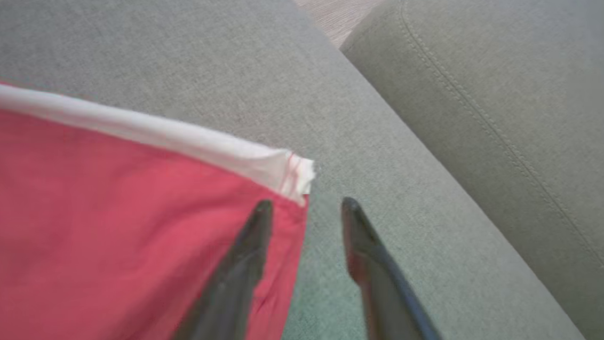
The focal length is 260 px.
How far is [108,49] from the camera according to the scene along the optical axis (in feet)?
0.535

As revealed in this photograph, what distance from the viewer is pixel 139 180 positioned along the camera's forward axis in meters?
0.133

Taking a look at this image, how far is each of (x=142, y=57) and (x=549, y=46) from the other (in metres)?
0.393

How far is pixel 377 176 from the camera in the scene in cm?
17.6

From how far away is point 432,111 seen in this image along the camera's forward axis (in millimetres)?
287

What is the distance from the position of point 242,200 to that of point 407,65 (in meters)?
0.248

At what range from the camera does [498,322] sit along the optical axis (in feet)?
0.519

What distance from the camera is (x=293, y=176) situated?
0.147 m

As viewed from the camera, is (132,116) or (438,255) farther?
(438,255)

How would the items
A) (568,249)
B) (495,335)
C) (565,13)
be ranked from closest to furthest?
(495,335) → (568,249) → (565,13)

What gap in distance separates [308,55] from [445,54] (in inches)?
6.55

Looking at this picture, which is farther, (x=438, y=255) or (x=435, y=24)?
(x=435, y=24)

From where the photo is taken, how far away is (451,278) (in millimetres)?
161

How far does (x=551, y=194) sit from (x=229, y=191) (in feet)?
1.004

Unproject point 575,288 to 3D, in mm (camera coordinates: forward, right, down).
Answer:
(254, 288, 124)

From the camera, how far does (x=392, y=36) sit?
29.9 cm

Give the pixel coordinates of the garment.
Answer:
(95, 228)

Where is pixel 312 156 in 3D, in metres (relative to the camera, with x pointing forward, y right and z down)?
(0.168, 0.007, -0.008)
